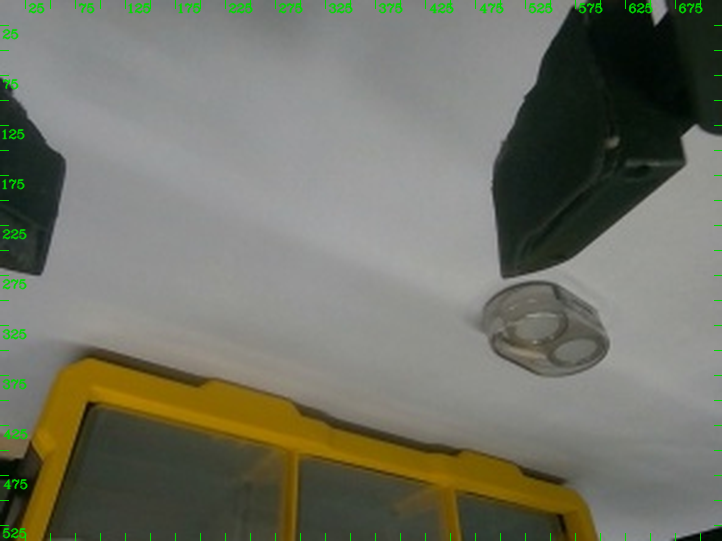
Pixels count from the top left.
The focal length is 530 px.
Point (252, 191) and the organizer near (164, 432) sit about 0.150 metres from each other.
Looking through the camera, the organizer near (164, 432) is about 0.272 metres away.
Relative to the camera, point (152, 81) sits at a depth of 0.164 metres.
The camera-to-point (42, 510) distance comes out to 0.216 metres.
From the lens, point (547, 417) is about 0.347 metres away.
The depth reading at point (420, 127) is 0.183 metres.
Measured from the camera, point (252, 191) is 0.199 metres away.
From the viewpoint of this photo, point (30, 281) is 0.227 metres away.
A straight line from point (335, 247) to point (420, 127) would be 0.064 metres long.
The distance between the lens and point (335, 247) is 0.223 metres.
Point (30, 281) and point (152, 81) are 0.121 metres apart.
